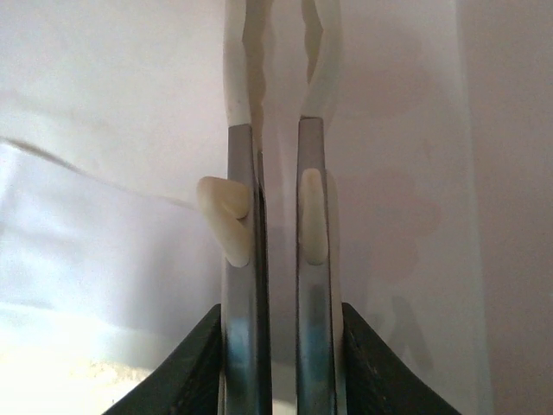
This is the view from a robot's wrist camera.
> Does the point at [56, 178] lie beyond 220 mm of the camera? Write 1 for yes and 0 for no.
0
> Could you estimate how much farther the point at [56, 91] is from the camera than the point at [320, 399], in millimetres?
~53 mm
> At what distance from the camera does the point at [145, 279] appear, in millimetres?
~140 mm
